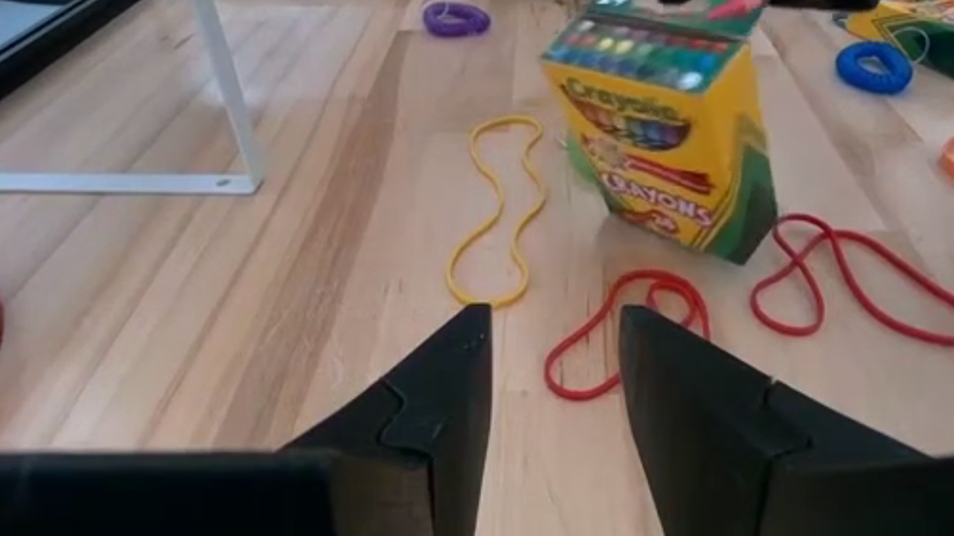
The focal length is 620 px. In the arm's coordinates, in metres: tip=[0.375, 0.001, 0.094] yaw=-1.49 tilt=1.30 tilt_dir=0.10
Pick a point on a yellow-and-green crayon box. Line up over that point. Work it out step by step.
Yellow-and-green crayon box: at (662, 109)
Spot straight below the gripper: below the image
Gap right in the image: about 0.045 m
Gap up in the image: about 0.122 m
Image right, in the arm's axes = (cos(yaw), sin(yaw)) = (cos(-1.49), sin(-1.49)) = (0.081, -0.997)
Image up, in the arm's axes = (-sin(yaw), cos(yaw)) = (0.997, 0.081)
Move = gap right * image right + gap up * image up = 0.045 * (0.081, -0.997) + 0.122 * (0.997, 0.081) = (0.125, -0.035) m
New position = tip + move = (0.375, 0.001) + (0.125, -0.035) = (0.500, -0.034) m
Length of the move = sqrt(0.125^2 + (-0.035)^2) = 0.130 m
Lined up before moving (within 0.02 m)? 0.130 >= 0.02, so no
